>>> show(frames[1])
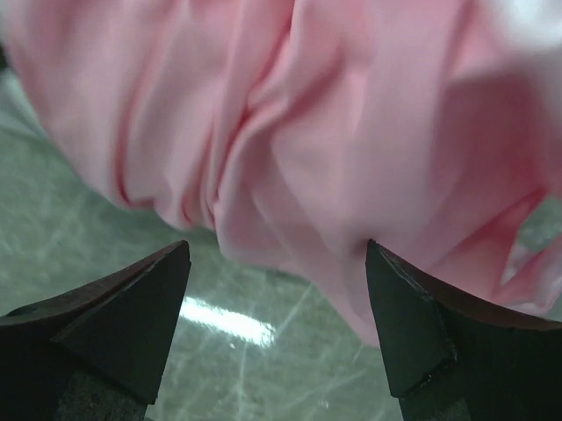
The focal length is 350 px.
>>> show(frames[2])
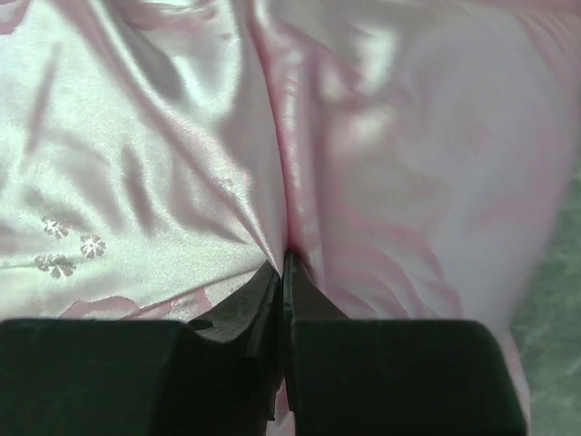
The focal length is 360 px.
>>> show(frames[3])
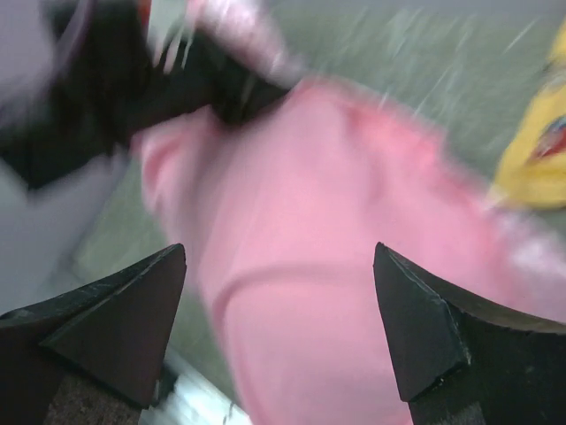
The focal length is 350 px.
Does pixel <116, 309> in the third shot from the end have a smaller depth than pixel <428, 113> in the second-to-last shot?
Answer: Yes.
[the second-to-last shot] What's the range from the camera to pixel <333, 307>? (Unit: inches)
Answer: 3.4
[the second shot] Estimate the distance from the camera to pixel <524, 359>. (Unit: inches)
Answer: 13.0
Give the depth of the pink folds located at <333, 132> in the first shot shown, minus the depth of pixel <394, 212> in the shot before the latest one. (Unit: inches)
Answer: -2.7
